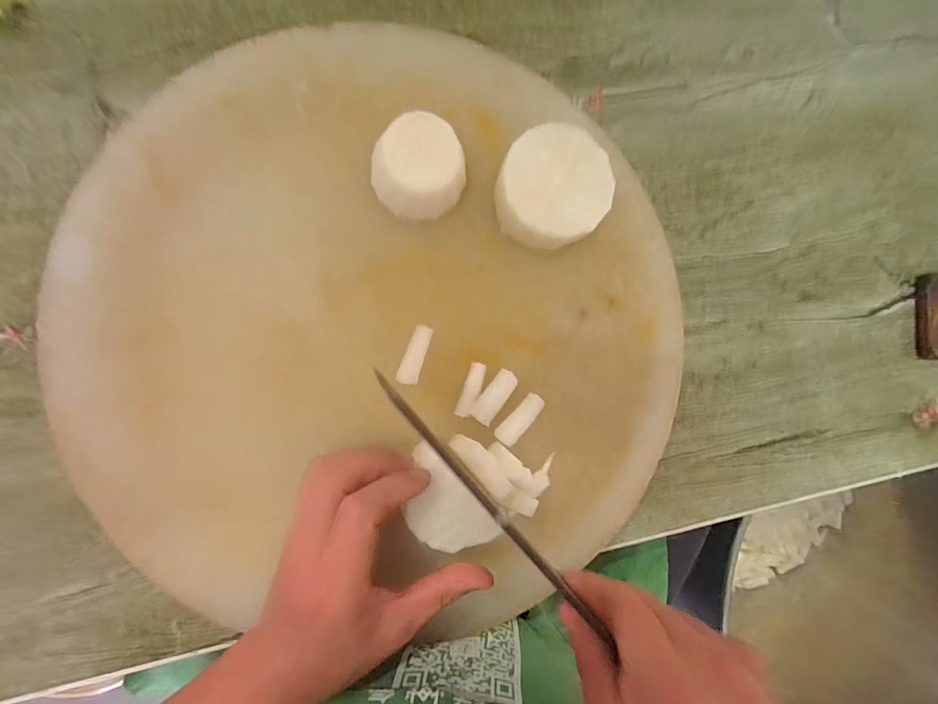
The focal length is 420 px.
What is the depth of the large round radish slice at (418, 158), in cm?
26.1
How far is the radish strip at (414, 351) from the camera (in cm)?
27.7
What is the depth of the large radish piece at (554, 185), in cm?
27.5
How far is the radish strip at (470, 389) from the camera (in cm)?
28.3
